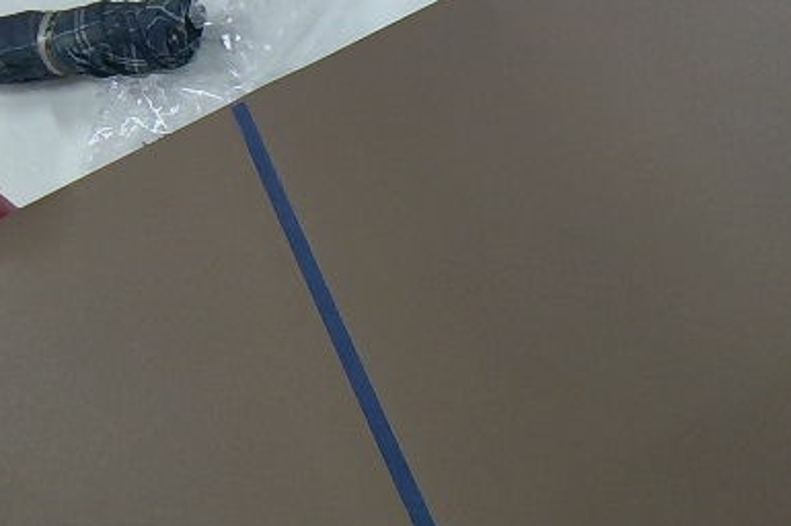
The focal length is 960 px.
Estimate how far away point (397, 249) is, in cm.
53.5
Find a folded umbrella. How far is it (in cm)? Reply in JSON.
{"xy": [60, 40], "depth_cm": 71.9}
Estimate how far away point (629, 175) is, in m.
0.532
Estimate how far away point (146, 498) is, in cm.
49.6
